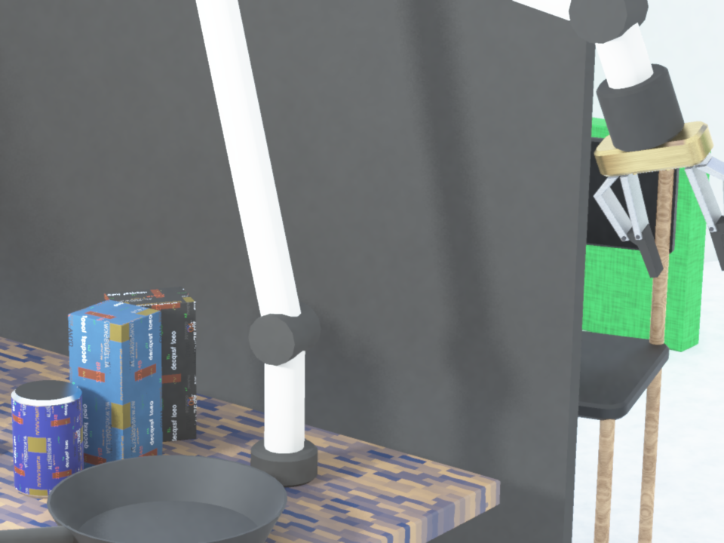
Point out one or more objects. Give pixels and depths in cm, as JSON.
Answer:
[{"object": "can", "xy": [46, 435], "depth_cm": 210.6}]

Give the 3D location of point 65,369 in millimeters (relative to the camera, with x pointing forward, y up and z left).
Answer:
(2539, -124, 374)

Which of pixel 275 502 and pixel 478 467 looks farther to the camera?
pixel 478 467

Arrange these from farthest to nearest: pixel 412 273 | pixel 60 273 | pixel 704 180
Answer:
pixel 60 273, pixel 412 273, pixel 704 180

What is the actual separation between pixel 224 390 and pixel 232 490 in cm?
50.6

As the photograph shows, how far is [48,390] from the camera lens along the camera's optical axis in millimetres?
2131

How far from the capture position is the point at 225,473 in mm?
2117

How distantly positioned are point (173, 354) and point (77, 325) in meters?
0.148

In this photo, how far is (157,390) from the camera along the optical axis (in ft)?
7.220

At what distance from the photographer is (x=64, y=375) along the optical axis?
2.516 meters

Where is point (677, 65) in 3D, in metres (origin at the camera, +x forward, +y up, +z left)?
(5.993, 0.611, -0.938)

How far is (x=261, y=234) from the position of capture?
2.118m

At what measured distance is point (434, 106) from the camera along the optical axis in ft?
7.561

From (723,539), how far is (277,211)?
7.462 ft

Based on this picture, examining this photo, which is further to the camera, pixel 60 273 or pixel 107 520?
pixel 60 273

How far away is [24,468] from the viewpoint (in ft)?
6.964

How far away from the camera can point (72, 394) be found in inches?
83.50

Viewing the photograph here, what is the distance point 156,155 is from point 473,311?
1.674 ft
